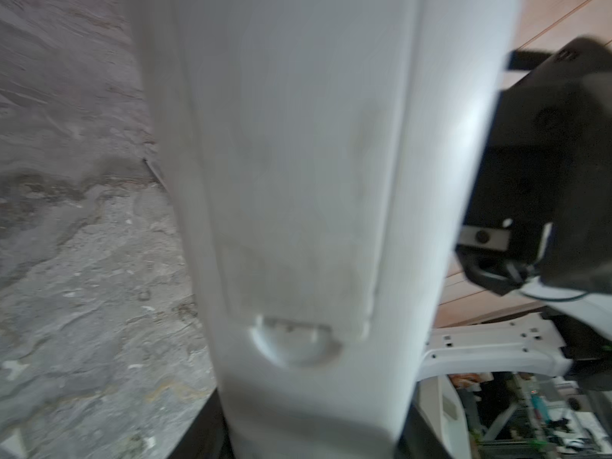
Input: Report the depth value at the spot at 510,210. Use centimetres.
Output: Approximately 11.4cm
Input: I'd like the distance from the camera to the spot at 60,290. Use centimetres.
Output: Approximately 23.1cm
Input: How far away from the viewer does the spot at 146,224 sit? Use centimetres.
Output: Approximately 31.8cm
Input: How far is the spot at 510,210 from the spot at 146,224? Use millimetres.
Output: Approximately 353mm
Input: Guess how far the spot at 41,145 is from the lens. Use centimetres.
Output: Approximately 26.7cm
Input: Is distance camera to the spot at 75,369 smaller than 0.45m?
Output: Yep
